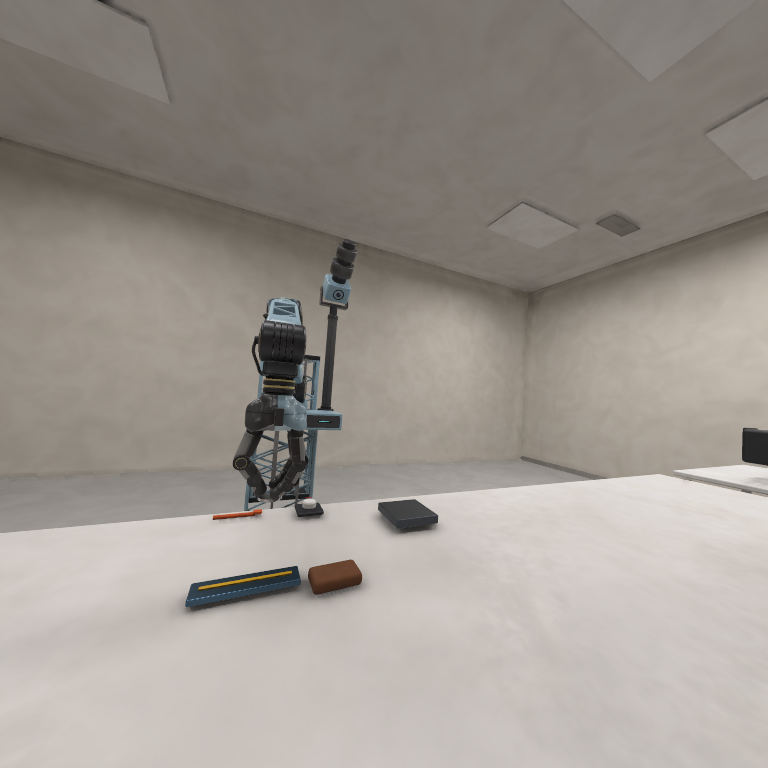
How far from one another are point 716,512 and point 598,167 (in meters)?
3.421

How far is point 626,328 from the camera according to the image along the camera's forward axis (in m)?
4.689

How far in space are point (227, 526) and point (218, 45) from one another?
3313 millimetres

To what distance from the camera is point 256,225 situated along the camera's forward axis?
4188 millimetres

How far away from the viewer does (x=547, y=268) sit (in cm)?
526.9

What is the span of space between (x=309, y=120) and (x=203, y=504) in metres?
3.773

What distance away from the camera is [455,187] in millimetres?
3427

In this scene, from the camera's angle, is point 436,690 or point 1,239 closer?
point 436,690

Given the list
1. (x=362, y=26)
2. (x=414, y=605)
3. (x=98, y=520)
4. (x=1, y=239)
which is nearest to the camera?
(x=414, y=605)

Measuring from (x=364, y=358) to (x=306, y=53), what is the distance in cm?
338.3

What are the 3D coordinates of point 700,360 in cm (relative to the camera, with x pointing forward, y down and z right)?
(387.9, -31.4, 423.5)

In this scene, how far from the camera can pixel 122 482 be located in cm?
323.7

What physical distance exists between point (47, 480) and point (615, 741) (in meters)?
4.857

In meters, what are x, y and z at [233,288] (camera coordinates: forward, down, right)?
(4.059, -1.337, -2.108)

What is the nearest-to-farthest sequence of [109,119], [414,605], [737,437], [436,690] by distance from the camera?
1. [436,690]
2. [414,605]
3. [109,119]
4. [737,437]

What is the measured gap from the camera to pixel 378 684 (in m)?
0.387

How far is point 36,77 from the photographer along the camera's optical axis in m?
2.484

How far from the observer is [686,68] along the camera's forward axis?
6.887ft

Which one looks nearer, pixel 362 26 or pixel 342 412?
pixel 362 26

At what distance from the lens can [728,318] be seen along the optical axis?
367.7 cm

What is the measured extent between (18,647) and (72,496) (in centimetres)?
349.7

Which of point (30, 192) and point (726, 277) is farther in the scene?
point (726, 277)

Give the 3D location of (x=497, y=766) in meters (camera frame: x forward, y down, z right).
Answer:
(0.308, 0.407, 0.121)
